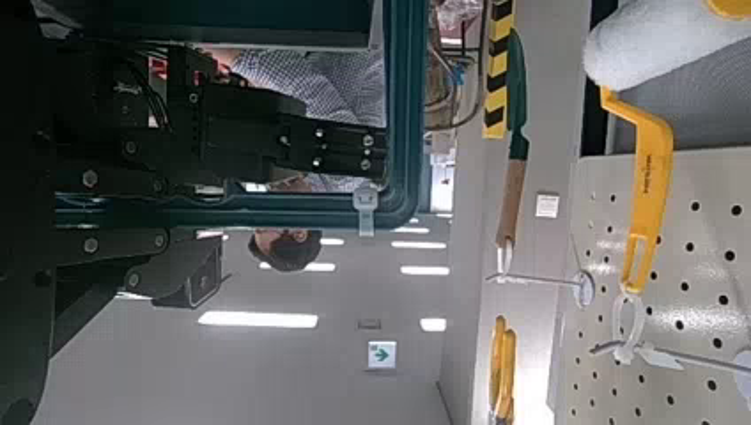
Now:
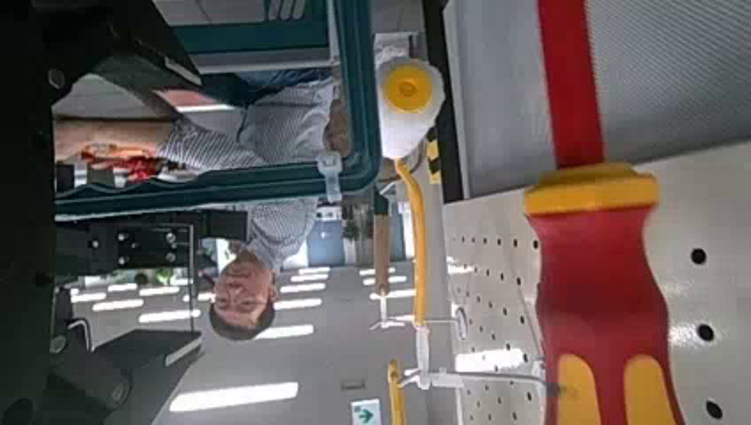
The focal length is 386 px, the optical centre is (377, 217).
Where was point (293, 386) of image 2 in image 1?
[312, 319]
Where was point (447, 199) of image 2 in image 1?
[585, 151]
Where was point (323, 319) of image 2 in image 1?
[345, 260]
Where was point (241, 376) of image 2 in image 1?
[265, 302]
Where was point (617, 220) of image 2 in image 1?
moved
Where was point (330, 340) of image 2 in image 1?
[353, 281]
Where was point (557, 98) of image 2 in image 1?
moved
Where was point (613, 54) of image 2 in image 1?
out of view
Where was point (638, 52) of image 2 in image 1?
out of view
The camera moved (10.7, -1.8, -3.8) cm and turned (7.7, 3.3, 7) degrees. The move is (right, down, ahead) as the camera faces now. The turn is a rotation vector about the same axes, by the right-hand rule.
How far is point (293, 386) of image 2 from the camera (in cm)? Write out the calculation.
Same point in image 1: (312, 319)
Lens distortion: small
With the camera's turn undone = (312, 319) rotated by (-7.7, -3.3, -7) degrees = (302, 387)
Disparity in x = 302 - 293 = 9 px, too small to triangulate
Estimated depth ≈ 333.5 cm
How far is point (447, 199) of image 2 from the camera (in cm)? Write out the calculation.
Same point in image 1: (585, 151)
Lens distortion: small
With the camera's turn undone = (585, 151) rotated by (-7.7, -3.3, -7) degrees = (548, 182)
Disparity in x = 548 - 447 = 101 px
Pixels from centre = 548 - 377 = 171 px
Depth = (focal length * move right - pixels from centre * move ahead) / disparity = (386 * 10.7 - 171 * (-3.8)) / 101 = (4130.2 - (-649.8)) / 101 = 4780 / 101 = 47.3 cm
